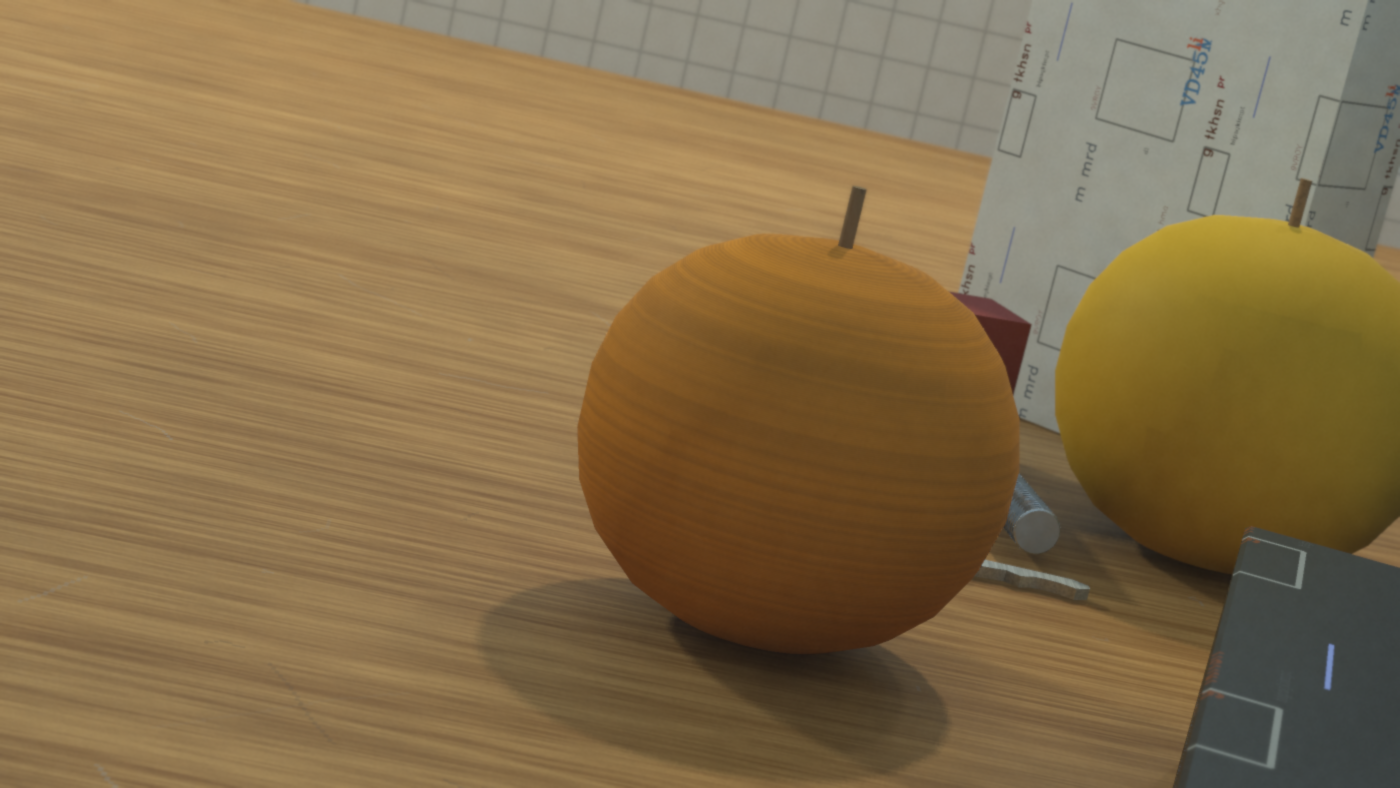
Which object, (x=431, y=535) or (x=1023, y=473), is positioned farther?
(x=1023, y=473)

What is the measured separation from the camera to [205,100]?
904mm

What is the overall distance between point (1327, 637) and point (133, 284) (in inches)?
12.79

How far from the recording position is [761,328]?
43.1cm

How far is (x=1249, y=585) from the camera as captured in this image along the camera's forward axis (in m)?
0.403

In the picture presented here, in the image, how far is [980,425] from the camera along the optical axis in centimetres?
43.8

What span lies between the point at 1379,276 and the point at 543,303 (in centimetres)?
22.7

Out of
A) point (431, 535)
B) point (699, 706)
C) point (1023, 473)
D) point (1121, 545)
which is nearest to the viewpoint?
point (699, 706)

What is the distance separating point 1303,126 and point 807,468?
10.32 inches

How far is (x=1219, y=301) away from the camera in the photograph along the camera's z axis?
553mm

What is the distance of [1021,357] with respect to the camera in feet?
2.049

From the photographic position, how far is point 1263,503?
553mm

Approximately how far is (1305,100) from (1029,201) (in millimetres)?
81

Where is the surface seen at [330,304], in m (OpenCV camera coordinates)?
(-0.087, -0.021, 0.645)

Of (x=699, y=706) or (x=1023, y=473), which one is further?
(x=1023, y=473)

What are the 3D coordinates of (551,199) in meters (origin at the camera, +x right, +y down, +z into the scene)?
(-0.047, -0.062, 0.868)

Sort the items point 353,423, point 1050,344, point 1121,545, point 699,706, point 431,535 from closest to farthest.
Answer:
point 699,706, point 431,535, point 353,423, point 1121,545, point 1050,344

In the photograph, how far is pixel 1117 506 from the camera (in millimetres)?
573

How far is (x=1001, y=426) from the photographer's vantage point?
0.444 m

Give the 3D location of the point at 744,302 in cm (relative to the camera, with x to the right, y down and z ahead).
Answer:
(0.7, -1.5, 43.5)

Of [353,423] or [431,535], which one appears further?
[353,423]

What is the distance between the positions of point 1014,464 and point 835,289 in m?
0.044

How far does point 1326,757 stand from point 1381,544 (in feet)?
1.098
